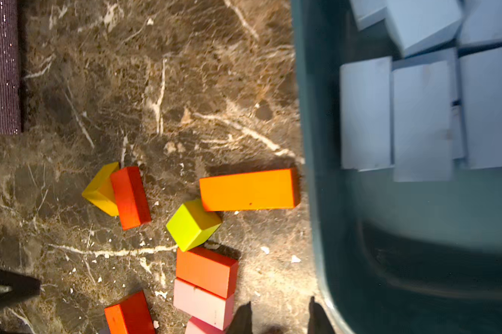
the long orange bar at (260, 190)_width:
2.8 centimeters
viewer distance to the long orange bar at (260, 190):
20.5 centimeters
